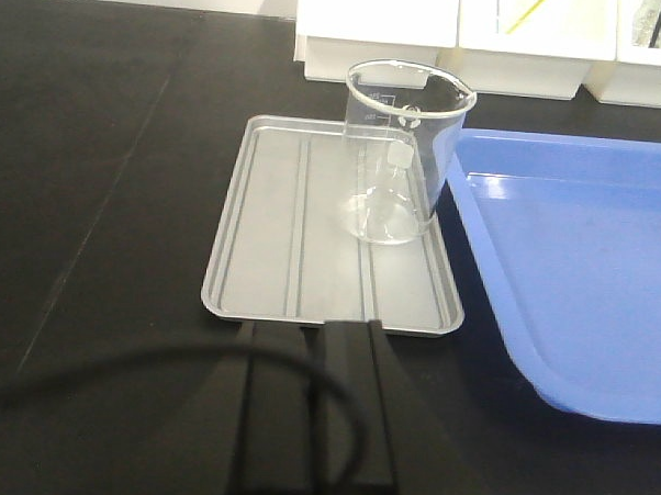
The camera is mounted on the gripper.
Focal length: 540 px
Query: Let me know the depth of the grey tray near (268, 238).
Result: ~34.6cm
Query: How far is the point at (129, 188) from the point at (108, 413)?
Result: ~18.0cm
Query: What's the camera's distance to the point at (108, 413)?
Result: ~24.2cm
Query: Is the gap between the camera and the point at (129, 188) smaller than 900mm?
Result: Yes
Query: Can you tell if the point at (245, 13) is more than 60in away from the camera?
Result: No
